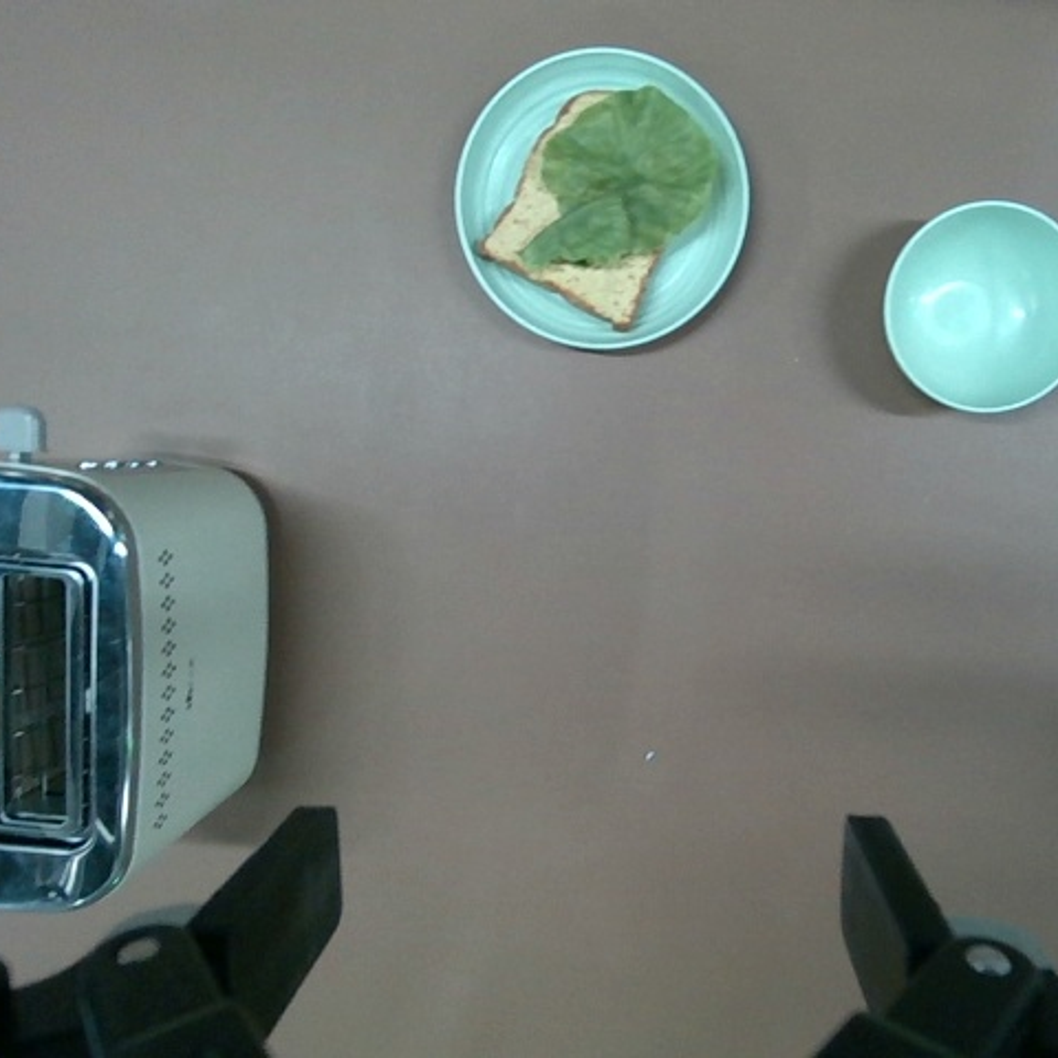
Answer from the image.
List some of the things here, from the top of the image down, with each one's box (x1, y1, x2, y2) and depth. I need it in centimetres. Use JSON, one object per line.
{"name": "light blue plate", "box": [454, 48, 749, 350], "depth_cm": 59.2}
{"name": "green lettuce leaf", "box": [522, 86, 719, 269], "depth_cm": 57.0}
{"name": "bread slice", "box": [478, 90, 661, 331], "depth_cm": 58.4}

